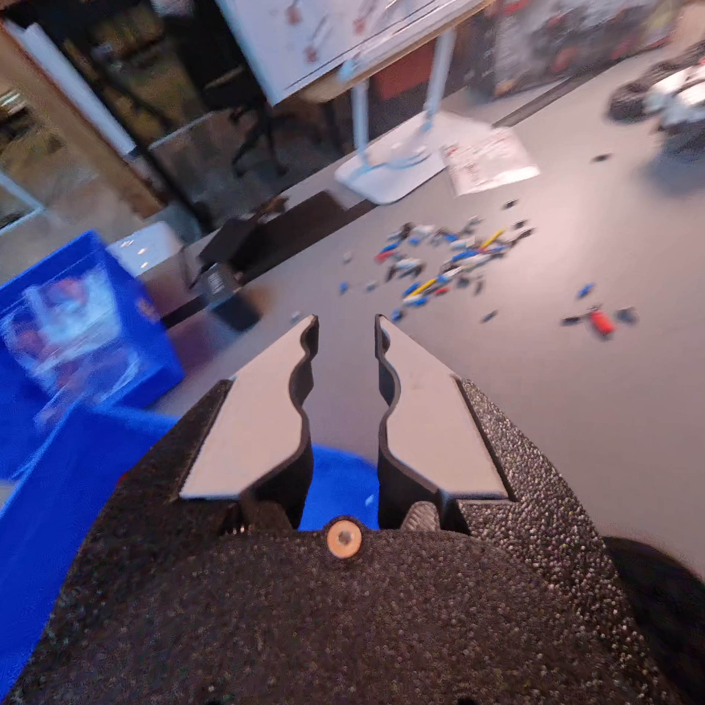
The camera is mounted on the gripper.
Tell me how far into the scene the point at (6, 647) sits, measured from the camera. Give it in mm. Digits only.

236

i need the depth for the point at (510, 228)
Give it in mm. Digits only.

370

Now find how far the point at (3, 529) is from the point at (512, 137). Give it in mm. Digits only.

738

Is the distance from the camera to the point at (647, 587) smaller than the distance from the camera to the point at (485, 68)?

yes

Distance of the point at (3, 590) from the lens (mm)? Digits only.

234

How far does the camera sit from the point at (3, 529) (mm)? Digits only.

234

the depth at the point at (512, 137) (mm)? Digits only.

456

